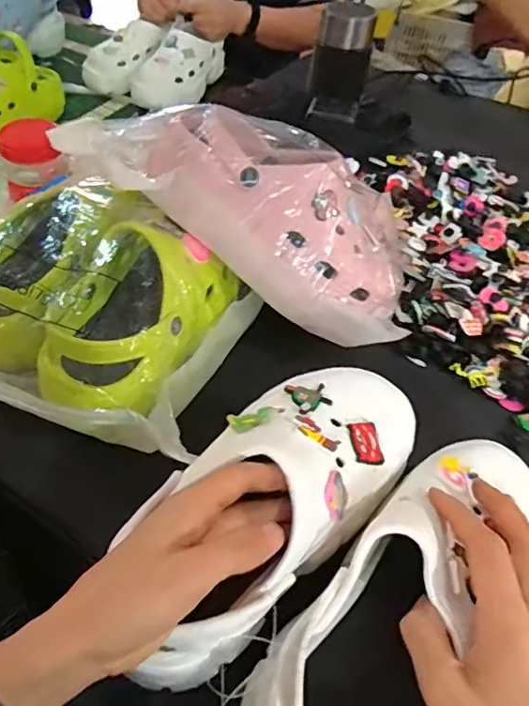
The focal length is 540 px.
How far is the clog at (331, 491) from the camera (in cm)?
33.7
